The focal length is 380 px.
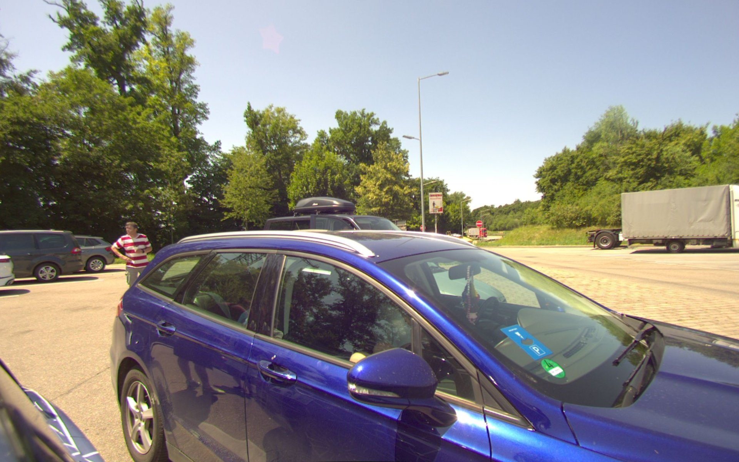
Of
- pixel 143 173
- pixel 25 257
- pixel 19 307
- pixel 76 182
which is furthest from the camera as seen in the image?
pixel 143 173

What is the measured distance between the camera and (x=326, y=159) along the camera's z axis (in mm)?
35376

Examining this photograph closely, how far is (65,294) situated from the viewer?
33.1 feet

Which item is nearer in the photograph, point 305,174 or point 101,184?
point 101,184

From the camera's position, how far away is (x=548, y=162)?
50.5m

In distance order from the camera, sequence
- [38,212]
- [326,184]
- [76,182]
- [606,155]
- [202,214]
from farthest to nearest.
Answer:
[606,155]
[202,214]
[326,184]
[76,182]
[38,212]

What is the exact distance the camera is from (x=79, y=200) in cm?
2362

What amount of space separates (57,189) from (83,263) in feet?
42.5

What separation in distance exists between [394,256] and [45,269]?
1493cm

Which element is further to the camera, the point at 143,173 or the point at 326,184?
the point at 326,184

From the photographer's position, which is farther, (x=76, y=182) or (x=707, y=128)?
(x=707, y=128)

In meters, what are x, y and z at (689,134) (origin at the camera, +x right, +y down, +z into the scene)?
(32.79, -9.29, 38.59)

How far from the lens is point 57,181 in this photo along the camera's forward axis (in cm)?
2459

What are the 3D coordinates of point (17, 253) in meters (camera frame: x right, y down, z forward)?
(-10.98, 0.73, 12.18)

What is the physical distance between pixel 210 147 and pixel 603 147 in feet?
146

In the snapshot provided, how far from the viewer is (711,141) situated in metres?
39.2

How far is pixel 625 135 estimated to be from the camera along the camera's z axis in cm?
4184

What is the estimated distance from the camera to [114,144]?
2958 cm

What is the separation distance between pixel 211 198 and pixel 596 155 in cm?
4603

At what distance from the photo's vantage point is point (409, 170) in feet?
79.0

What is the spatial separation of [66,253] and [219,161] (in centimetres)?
3694

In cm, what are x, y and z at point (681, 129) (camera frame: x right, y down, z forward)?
(3286, -1005, 3966)

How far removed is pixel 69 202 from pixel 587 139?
2113 inches
